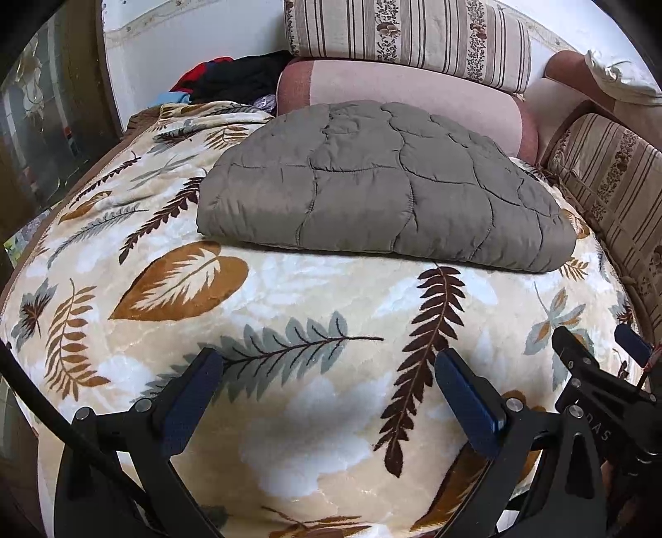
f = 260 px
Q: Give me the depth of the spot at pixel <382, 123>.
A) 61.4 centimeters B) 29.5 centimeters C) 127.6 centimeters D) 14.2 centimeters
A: B
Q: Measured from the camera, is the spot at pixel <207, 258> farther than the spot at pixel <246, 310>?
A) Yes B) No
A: A
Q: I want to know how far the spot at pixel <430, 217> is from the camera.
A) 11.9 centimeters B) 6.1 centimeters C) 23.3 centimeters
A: C
